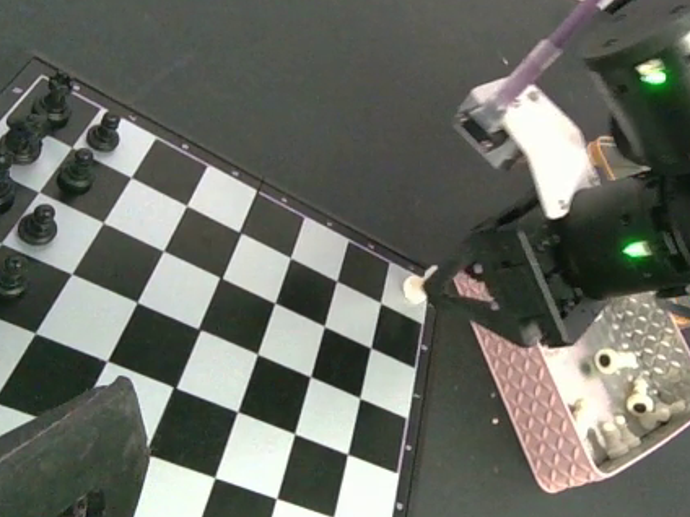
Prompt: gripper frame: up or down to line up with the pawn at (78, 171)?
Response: down

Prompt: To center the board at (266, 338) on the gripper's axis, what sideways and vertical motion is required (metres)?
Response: 0.092 left and 0.138 down

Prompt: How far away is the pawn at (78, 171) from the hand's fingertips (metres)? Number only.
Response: 0.278

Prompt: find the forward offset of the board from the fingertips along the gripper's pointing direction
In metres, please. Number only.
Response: 0.199

